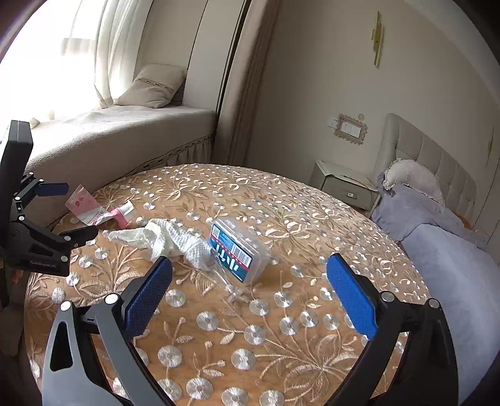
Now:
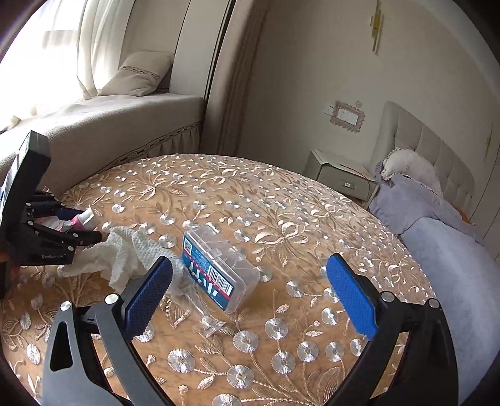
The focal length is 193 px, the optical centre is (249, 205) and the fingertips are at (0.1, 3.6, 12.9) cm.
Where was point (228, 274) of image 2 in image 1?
[248, 249]
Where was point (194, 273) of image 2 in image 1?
[219, 254]
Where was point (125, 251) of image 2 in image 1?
[163, 236]
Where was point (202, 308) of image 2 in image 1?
[226, 280]
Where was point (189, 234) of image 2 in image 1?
[216, 222]
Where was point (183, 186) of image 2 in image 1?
[204, 191]
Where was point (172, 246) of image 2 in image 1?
[199, 236]
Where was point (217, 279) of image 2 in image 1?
[239, 254]
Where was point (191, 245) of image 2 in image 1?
[219, 230]
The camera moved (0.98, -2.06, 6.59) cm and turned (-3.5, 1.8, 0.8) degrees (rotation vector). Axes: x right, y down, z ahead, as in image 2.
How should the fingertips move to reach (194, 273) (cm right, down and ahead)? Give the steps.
Match in image 1: (219, 254)
Lens distortion: too large to triangulate
Depth: about 18.5 cm
Right of the camera: about -5.7 cm
Down from the camera: about 7.1 cm
Offset = (right, down, depth) - fingertips = (-5.7, 7.1, 18.5) - (0.1, 3.6, 12.9) = (-5.8, 3.5, 5.6) cm
Between the fingers? no
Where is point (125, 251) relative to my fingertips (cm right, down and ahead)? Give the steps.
Match in image 1: (163, 236)
Lens distortion: too large to triangulate
Depth: about 16.6 cm
Right of the camera: about -13.0 cm
Down from the camera: about 4.9 cm
Offset = (right, down, depth) - fingertips = (-13.0, 4.9, 16.6) - (0.1, 3.6, 12.9) = (-13.1, 1.3, 3.7) cm
Between the fingers? no
